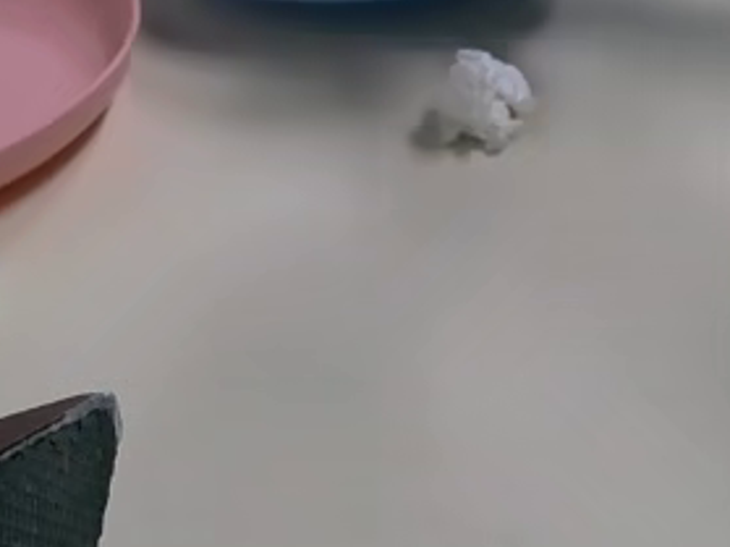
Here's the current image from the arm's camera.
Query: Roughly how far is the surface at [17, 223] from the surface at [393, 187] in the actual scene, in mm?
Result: I get 116 millimeters.
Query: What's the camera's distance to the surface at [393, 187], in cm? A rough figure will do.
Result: About 32 centimeters from the camera.
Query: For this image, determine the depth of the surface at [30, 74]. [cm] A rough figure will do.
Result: About 38 centimeters.
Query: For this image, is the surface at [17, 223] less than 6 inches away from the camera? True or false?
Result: false
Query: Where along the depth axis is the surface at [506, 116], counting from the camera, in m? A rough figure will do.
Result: The camera is 0.33 meters from the surface at [506, 116].
